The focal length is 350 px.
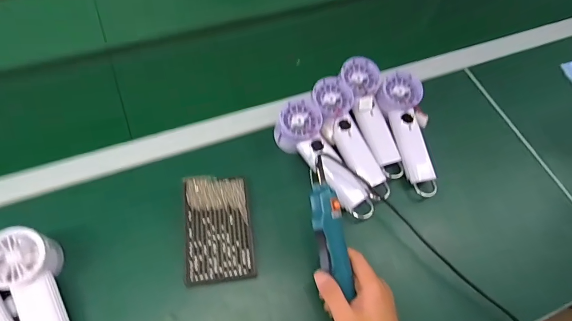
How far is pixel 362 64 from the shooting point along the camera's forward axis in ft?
1.836

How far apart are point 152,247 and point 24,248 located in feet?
0.474

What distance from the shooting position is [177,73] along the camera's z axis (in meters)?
0.687

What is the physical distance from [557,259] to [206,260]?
51.7 centimetres

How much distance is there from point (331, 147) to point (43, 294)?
0.400m

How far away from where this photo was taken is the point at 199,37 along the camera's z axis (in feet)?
2.220

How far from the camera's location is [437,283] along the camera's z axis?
1.562 ft

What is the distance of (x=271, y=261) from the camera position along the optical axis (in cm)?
47.2

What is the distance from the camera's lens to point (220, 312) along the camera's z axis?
1.410 feet

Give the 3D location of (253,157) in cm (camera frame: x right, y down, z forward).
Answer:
(-5.1, -0.4, 53.4)

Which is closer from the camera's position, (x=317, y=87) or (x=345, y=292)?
(x=345, y=292)

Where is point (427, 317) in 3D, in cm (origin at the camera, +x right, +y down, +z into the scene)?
(19.6, 21.6, 48.6)

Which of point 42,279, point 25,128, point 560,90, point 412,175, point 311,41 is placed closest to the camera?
point 42,279

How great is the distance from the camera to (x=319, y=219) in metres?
0.413

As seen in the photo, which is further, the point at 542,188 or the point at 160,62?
the point at 160,62

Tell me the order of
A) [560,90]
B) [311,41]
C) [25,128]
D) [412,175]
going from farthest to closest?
[311,41], [560,90], [25,128], [412,175]

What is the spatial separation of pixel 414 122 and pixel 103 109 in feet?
1.811

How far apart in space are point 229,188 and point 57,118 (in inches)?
14.80

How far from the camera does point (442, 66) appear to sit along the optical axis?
3.863 ft

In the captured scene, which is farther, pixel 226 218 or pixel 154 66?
pixel 154 66

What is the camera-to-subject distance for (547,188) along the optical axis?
0.550 m

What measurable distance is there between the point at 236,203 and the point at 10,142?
1.414ft

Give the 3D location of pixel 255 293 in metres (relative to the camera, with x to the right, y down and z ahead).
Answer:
(-0.038, 0.167, 0.438)
